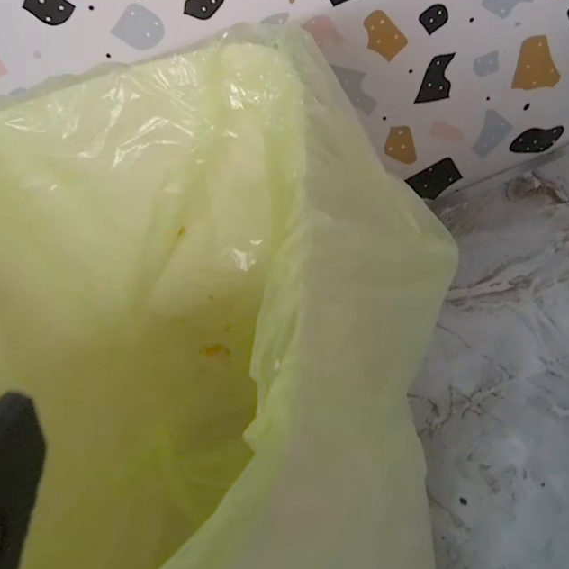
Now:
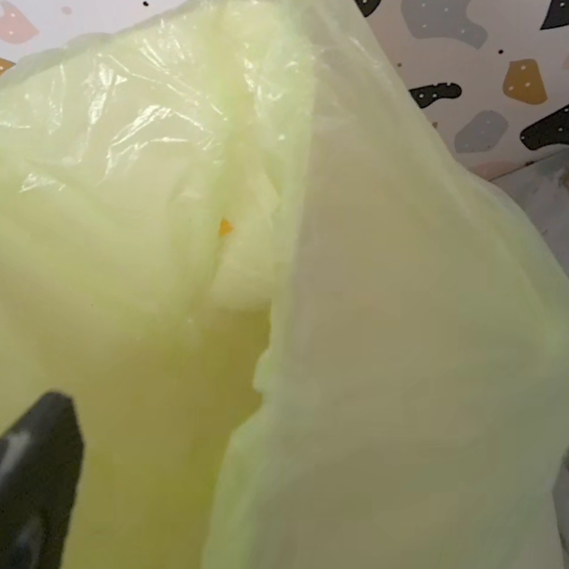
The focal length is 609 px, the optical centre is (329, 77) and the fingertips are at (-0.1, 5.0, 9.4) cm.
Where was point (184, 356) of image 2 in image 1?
[123, 351]
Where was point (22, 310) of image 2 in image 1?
out of view
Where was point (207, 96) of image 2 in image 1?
[200, 111]
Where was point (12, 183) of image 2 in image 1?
[12, 181]
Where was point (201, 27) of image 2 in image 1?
[207, 60]
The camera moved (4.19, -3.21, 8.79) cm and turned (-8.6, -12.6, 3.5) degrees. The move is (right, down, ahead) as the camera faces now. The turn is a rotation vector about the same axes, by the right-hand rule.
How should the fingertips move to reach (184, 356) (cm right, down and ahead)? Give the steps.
In image 1: (123, 351)
Lens distortion: small
With the camera's turn undone = (123, 351) rotated by (8.6, 12.6, -3.5) degrees = (284, 245)
Parallax in y = 245 − 356 = -111 px
Pixels from centre = 245 − 77 = 168 px
Depth = (focal length × move down − pixels from centre × move ahead) / parallax = (609 × (-3.21) − 168 × 8.79) / (-111) = (-1954.89 − 1476.72) / (-111) = -3431.61 / (-111) = 30.9 cm
Right of the camera ≈ -7.4 cm
Down from the camera ≈ 13.3 cm
From the fingertips = (right, down, depth) − fingertips = (-7.4, 13.3, 30.9) − (-0.1, 5.0, 9.4) = (-7.3, 8.3, 21.5) cm
Between the fingers? no
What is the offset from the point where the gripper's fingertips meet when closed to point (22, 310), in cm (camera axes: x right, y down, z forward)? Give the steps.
In image 1: out of view, so can't triangulate
Depth by eye ≈ 25.9 cm
Right of the camera ≈ -13.1 cm
Down from the camera ≈ 9.3 cm
From the fingertips = (right, down, depth) − fingertips = (-13.1, 9.3, 25.9) − (-0.1, 5.0, 9.4) = (-13.0, 4.3, 16.5) cm
Between the fingers? no
